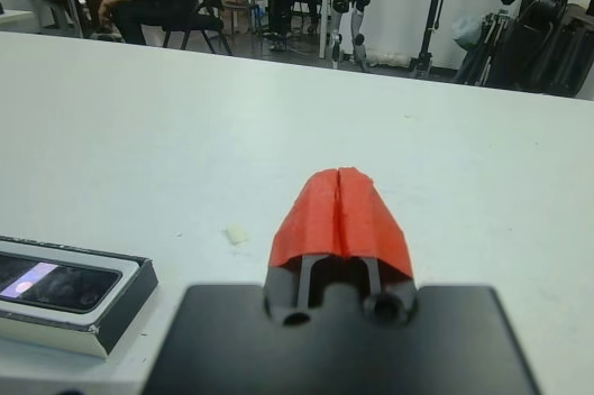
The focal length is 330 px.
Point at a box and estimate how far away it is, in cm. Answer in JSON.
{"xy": [33, 312], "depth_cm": 15.2}
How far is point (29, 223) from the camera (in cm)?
23.4
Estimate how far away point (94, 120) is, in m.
0.378
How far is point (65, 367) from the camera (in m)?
0.155
